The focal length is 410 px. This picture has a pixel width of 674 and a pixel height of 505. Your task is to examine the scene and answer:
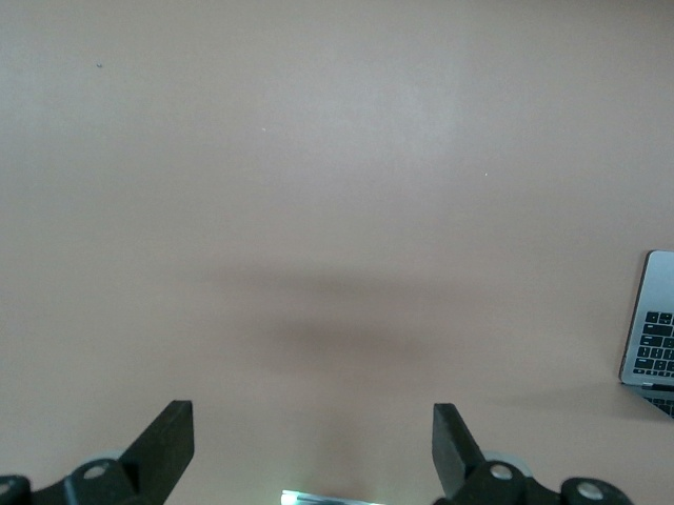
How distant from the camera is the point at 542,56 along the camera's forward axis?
0.556 m

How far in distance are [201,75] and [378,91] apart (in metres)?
0.257

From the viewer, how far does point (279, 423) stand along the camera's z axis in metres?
0.678

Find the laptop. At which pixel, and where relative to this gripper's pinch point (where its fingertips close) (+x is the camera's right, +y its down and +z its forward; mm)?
[653,337], offset (485, 59, 449)

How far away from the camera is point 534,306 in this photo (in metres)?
0.619

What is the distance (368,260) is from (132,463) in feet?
1.706

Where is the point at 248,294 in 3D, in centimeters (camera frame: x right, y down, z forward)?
(-14.5, 5.8, 64.2)

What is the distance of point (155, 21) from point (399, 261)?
49.5 centimetres

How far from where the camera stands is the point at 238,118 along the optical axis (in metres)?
0.596

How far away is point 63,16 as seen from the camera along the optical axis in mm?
585

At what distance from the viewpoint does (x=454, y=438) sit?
0.123 meters

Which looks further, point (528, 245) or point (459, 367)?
point (459, 367)

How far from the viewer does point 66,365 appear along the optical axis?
684mm

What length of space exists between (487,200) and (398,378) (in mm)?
307

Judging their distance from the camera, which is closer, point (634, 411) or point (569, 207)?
point (569, 207)

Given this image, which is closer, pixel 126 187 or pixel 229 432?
pixel 126 187

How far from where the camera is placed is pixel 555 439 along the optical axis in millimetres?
653

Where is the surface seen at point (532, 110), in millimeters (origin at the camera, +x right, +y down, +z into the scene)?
(270, -206, 569)
